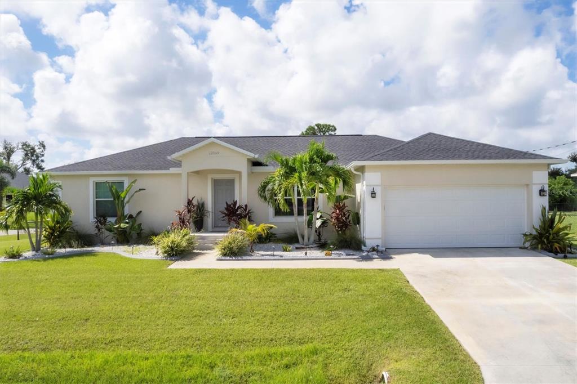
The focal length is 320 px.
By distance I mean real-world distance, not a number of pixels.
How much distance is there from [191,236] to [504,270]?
9881mm

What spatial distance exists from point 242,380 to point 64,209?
11775mm

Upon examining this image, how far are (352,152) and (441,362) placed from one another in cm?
1307

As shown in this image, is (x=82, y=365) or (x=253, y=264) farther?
(x=253, y=264)

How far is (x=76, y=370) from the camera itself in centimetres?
410

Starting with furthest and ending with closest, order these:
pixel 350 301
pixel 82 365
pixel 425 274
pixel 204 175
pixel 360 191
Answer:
1. pixel 204 175
2. pixel 360 191
3. pixel 425 274
4. pixel 350 301
5. pixel 82 365

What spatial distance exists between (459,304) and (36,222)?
14.0 m

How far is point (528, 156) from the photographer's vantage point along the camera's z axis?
11438 mm

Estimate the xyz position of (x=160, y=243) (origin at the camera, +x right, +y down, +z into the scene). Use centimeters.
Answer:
(-438, 177, 1086)

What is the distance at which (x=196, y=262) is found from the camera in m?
10.0

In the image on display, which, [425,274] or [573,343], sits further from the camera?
[425,274]

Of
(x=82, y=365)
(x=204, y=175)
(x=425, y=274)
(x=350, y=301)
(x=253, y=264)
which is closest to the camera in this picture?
(x=82, y=365)

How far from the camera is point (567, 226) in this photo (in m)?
10.4

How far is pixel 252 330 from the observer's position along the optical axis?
5066 mm

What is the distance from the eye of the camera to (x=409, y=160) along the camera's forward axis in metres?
11.3

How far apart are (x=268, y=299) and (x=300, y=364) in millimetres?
2340

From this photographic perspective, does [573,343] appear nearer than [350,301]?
Yes

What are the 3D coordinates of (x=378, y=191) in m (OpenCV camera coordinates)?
(3.23, -0.03, 11.38)

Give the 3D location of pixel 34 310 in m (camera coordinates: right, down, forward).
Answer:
(-4.82, 2.25, 6.00)

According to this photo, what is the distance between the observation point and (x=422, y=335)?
4.84m

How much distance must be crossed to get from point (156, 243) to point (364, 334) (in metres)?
9.04

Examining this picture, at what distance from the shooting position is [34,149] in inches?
2270

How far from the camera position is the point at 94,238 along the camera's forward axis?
1448 cm
